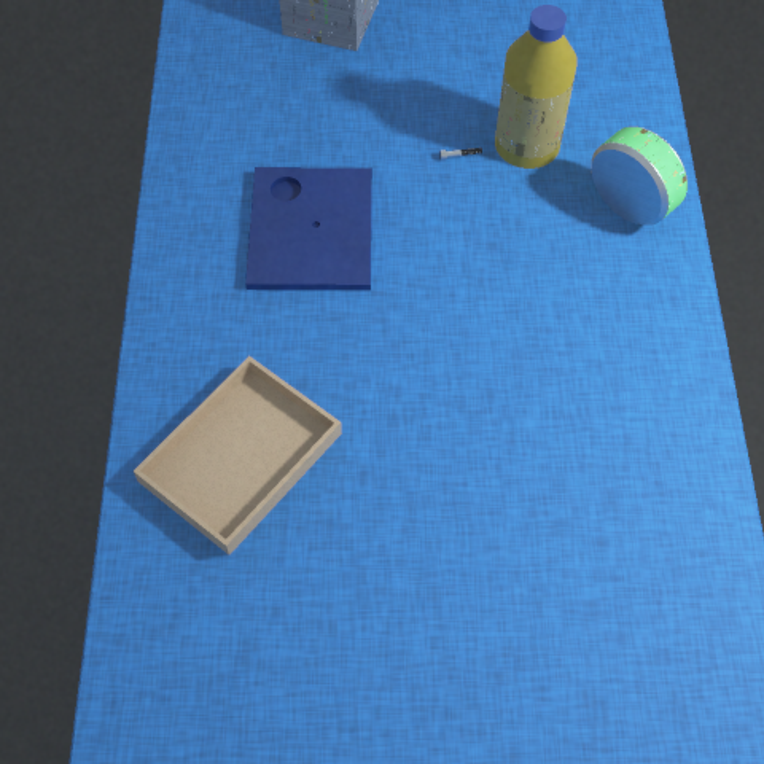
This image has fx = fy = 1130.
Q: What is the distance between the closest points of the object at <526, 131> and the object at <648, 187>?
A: 4 centimeters
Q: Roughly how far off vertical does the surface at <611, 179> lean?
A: 0°
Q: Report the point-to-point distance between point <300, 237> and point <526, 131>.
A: 22 centimeters
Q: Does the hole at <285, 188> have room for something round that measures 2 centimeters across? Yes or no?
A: Yes
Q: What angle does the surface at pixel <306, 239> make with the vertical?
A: 90°
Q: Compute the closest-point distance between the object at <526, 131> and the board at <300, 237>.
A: 12 centimeters
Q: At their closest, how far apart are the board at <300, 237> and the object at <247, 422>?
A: 8 centimeters
